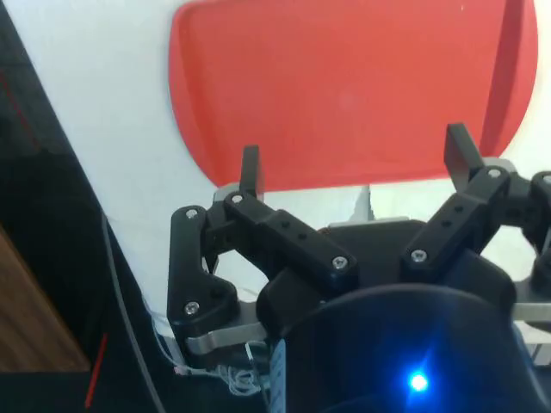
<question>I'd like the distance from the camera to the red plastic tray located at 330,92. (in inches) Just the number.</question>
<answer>23.5</answer>
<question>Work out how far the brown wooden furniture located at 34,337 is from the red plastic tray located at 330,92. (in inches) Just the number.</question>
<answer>33.2</answer>
